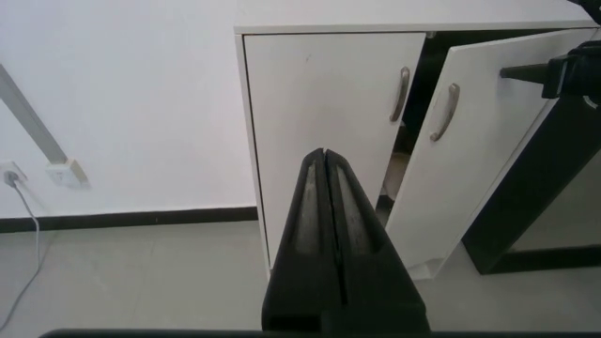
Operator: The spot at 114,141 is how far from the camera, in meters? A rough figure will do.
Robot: 0.79
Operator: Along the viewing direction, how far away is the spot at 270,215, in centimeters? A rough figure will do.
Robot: 61
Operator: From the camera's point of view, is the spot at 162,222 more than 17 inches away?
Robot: yes
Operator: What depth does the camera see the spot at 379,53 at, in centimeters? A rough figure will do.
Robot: 40
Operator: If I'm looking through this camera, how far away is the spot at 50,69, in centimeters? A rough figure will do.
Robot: 66
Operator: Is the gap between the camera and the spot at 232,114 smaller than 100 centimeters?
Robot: yes
